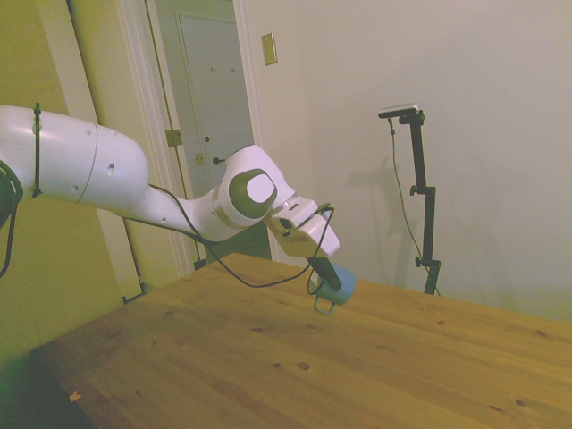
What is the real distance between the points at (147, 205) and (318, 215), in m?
0.30
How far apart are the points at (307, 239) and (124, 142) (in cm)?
35.9
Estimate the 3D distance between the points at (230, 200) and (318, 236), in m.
0.17
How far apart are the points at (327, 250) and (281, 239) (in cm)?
17.0
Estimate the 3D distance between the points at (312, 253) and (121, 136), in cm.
39.6
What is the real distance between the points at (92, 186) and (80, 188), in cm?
1.3
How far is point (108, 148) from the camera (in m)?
0.44
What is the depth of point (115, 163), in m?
0.45
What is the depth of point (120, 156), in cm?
45.3
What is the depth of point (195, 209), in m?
0.66
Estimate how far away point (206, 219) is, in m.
0.64
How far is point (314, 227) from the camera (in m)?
0.64
